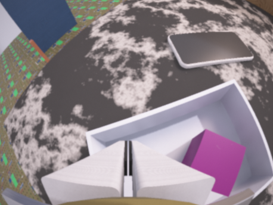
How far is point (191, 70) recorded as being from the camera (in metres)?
0.176

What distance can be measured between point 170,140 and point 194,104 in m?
0.045

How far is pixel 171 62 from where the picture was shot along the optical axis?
0.610ft

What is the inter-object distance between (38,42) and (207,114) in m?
2.039

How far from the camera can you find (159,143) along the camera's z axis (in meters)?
0.138

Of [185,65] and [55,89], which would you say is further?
[55,89]

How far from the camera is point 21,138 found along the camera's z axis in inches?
6.50

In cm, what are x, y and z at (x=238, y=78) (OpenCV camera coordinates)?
(15.5, -3.7, 16.0)

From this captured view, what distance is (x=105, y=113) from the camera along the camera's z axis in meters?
0.164

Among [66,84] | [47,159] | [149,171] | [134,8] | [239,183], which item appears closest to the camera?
[149,171]

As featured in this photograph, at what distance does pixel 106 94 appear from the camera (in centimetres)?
17.7

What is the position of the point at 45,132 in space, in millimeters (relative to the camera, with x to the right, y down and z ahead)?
(-135, 45, 164)

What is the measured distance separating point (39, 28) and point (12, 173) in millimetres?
1773

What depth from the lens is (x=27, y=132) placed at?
168mm

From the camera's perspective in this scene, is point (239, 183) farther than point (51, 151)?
No

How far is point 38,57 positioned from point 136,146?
213.5 centimetres

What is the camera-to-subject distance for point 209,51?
17.8 centimetres
